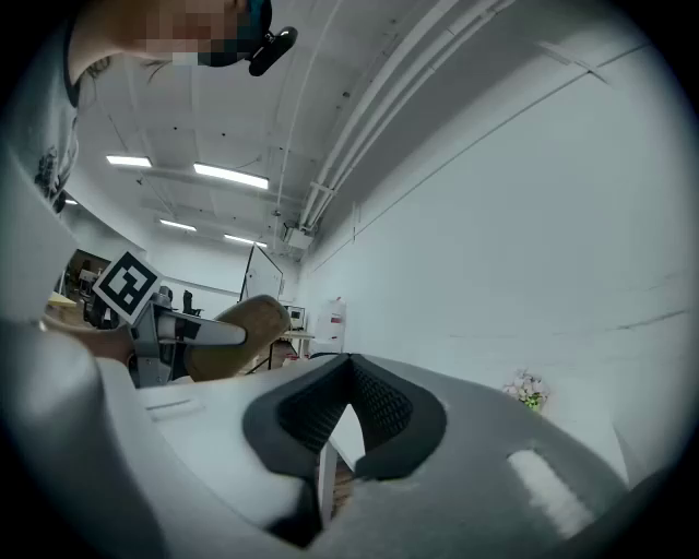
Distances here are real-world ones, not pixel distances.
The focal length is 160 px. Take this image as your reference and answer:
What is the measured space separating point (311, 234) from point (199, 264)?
3.964 meters

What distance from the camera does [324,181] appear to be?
200.1 centimetres

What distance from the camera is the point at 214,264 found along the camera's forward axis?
431.6 cm

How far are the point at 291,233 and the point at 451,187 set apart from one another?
10.419 feet

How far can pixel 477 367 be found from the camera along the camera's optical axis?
0.555 metres

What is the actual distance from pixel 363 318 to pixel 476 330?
97.6cm

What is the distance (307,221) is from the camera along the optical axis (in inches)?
114.21

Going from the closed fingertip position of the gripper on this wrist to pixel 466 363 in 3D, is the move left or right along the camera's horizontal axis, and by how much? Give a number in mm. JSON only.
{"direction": "right", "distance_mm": 530}

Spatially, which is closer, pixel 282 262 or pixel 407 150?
pixel 407 150

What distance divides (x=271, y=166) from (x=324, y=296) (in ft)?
8.016

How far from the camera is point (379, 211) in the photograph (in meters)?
1.546

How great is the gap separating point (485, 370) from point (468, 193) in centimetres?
87.4

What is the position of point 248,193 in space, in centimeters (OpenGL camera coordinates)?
(-208.5, 170.2, -286.8)

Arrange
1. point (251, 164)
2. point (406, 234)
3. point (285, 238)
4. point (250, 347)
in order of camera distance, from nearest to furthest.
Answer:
point (250, 347) < point (406, 234) < point (251, 164) < point (285, 238)

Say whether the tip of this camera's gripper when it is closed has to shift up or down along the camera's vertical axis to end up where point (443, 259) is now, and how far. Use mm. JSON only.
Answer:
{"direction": "up", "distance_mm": 150}

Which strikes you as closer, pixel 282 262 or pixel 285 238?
pixel 285 238

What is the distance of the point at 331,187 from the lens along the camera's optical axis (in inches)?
75.35

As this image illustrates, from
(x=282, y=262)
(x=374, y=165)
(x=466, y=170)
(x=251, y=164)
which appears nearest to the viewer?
(x=466, y=170)

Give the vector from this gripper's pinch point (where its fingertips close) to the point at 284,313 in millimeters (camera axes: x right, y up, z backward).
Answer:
(-86, 0, -116)

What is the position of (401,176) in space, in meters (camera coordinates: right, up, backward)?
(0.463, 0.916, -1.337)

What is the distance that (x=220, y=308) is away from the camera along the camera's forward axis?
4.210 m

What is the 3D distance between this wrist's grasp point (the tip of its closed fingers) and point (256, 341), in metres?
0.143

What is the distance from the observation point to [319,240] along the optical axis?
11.832 ft

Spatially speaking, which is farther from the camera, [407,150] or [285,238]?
[285,238]

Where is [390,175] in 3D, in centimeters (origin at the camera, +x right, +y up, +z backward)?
(40.7, 103.5, -150.5)

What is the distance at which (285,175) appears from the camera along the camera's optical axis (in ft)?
8.503

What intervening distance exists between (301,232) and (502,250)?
3306 millimetres
